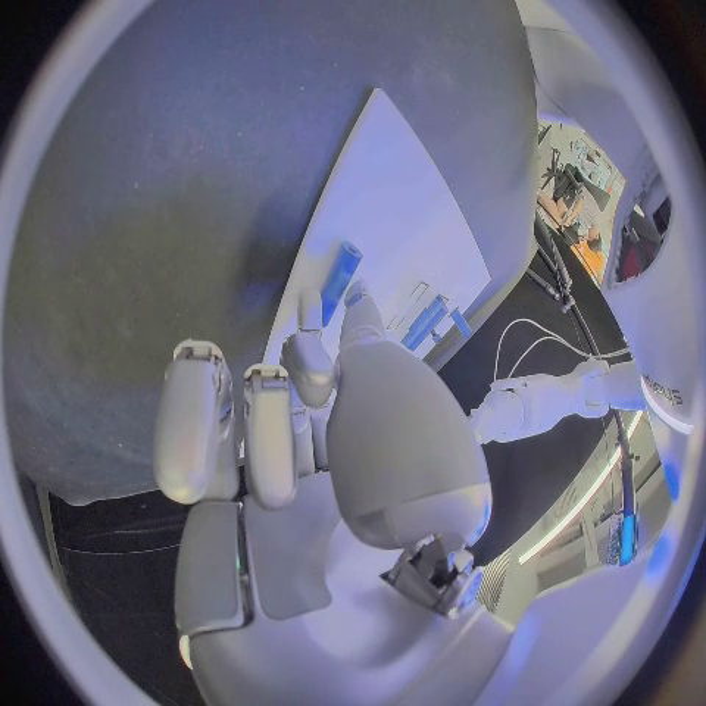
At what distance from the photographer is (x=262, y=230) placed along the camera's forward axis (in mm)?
91

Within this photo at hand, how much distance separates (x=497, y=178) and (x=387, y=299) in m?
0.164

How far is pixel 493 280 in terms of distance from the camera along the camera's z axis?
0.343 m

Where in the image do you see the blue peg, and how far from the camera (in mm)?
(340,272), 113 mm

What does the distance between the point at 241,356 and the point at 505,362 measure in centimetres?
84.5

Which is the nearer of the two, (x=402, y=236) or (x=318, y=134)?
(x=318, y=134)

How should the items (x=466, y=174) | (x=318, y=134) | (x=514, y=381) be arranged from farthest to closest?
1. (x=514, y=381)
2. (x=466, y=174)
3. (x=318, y=134)

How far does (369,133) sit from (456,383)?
32.98 inches

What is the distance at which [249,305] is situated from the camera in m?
0.118

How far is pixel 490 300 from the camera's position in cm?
46.3

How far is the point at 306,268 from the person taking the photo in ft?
0.390

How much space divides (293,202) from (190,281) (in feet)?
0.214

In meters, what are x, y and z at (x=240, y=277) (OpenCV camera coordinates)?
(-0.061, -0.035, 0.101)

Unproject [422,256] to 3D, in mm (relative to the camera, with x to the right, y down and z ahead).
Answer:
(71, -71, 167)

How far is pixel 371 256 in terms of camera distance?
138 mm

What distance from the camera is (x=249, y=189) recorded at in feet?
0.237

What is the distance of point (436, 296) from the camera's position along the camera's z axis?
0.646 ft

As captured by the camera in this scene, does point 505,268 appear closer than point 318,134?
No
